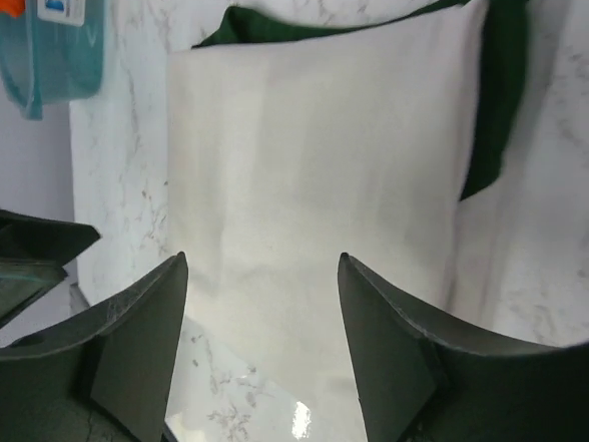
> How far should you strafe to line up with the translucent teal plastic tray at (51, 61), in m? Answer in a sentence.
The side offset from the fingertips to the translucent teal plastic tray at (51, 61) works out to 0.235 m to the left.
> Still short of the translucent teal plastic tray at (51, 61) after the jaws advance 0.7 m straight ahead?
no
